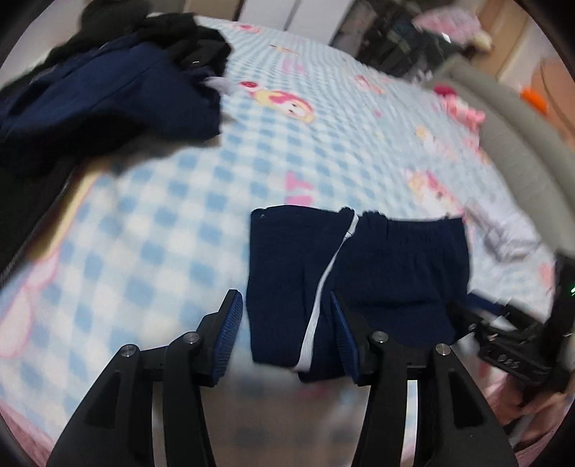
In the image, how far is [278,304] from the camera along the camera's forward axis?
14.1 centimetres

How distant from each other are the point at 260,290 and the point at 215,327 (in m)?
0.061

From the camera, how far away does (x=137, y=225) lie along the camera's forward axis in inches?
5.12

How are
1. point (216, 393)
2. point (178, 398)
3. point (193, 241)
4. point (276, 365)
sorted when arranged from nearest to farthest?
point (178, 398), point (216, 393), point (276, 365), point (193, 241)

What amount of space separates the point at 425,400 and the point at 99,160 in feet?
0.858

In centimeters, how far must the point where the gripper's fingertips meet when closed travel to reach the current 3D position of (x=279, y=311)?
1.6

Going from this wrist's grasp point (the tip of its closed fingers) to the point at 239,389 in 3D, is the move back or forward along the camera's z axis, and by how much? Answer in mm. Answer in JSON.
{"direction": "back", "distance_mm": 27}

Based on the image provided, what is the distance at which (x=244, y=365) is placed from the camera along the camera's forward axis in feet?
0.373

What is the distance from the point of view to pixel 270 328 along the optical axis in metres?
0.130

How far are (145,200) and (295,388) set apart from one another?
0.169 metres

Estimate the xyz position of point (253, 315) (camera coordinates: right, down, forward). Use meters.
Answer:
(-0.019, 0.050, 0.133)

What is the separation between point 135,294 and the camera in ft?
0.343

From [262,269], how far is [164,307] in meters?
0.072

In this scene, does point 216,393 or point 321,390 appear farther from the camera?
point 321,390

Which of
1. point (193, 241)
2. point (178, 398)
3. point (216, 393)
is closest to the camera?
point (178, 398)

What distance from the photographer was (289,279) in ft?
0.504

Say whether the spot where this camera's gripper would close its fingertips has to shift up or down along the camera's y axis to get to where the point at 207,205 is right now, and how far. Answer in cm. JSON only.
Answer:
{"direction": "up", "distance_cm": 6.0}

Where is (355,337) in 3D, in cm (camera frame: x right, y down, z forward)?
(2.9, 4.1, 8.0)

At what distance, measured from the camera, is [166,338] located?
0.327ft

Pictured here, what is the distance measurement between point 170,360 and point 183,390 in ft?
0.051

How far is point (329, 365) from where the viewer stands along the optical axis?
12.3 centimetres

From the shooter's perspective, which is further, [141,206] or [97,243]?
[141,206]

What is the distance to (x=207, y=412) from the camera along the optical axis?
0.288ft

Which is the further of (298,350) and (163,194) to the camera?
(163,194)

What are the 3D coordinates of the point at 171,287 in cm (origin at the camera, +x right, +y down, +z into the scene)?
(-6.7, 3.1, 11.9)

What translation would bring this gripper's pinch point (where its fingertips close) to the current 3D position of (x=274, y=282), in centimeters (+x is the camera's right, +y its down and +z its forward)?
(-0.6, -0.4, 2.0)

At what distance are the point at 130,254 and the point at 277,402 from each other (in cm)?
12.9
